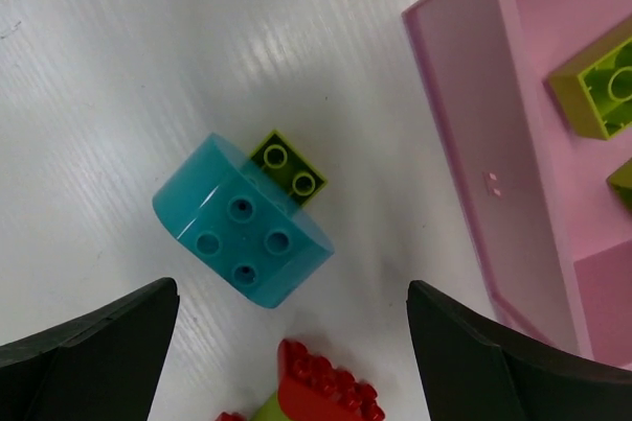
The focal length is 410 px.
- Do we move right or left to line up with the red lego at [321, 397]?
= right
- The end pink bin at [551, 230] left of the gripper?
= No.
- What depth would a depth sensor at the camera report for the end pink bin at [551, 230], in cm?
= 12.5
